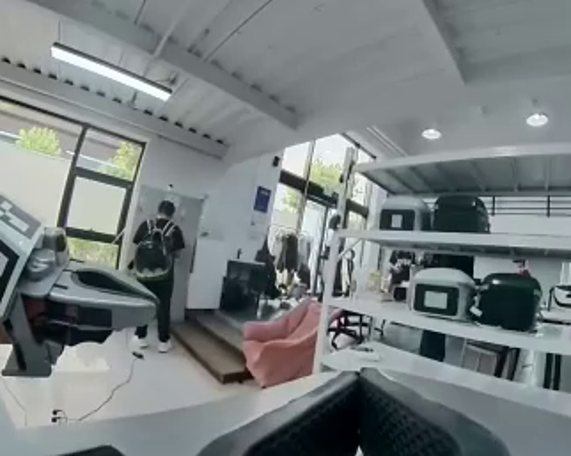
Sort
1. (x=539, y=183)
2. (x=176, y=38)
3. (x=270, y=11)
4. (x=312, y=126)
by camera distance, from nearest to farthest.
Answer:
1. (x=539, y=183)
2. (x=270, y=11)
3. (x=176, y=38)
4. (x=312, y=126)

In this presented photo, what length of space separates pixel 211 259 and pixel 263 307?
1.368m

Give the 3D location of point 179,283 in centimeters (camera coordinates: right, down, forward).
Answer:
(-151.9, 76.3, 386.7)

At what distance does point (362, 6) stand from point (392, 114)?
3.204ft

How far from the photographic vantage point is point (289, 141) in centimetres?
331.5

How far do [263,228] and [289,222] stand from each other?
2.275 ft

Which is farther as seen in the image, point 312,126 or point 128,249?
point 128,249

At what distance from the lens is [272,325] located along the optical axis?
2446mm

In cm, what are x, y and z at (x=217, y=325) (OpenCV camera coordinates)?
(-93.7, 127.0, 353.9)

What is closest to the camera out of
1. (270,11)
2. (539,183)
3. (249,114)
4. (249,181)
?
(539,183)

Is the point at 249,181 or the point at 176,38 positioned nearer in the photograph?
the point at 176,38

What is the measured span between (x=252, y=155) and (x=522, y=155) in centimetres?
359.9

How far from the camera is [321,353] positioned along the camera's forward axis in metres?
1.539

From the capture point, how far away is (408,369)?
53.35 inches

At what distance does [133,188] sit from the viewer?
398.7 cm

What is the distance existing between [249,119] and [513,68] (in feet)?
9.910

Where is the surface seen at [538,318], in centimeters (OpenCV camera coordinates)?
(107.7, 40.9, 80.0)

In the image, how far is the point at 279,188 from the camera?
547.5 cm

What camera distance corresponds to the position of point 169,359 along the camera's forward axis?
2702 millimetres

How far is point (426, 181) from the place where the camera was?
157.8 centimetres

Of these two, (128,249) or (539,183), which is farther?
(128,249)

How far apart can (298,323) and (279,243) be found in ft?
9.588

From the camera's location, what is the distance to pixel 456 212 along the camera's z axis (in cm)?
122.2
